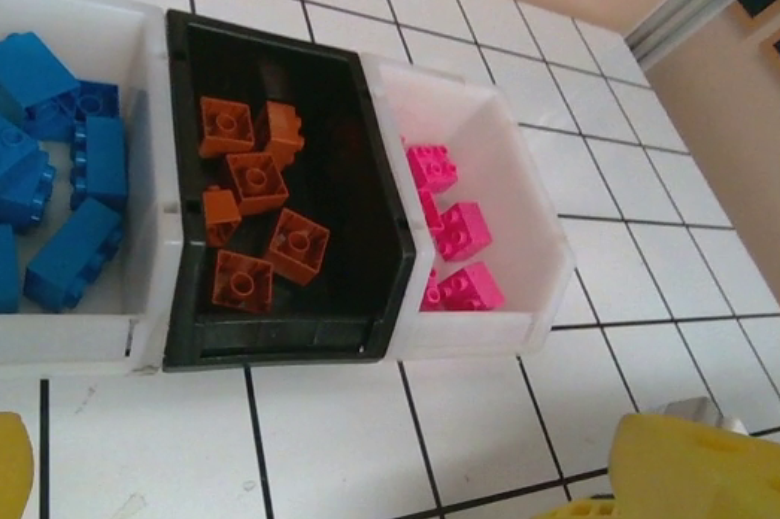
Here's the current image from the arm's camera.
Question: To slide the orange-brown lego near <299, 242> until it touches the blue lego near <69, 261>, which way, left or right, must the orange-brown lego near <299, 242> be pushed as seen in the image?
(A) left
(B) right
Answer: A

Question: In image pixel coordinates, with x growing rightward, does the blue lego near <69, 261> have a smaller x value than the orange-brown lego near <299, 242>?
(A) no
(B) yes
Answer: B

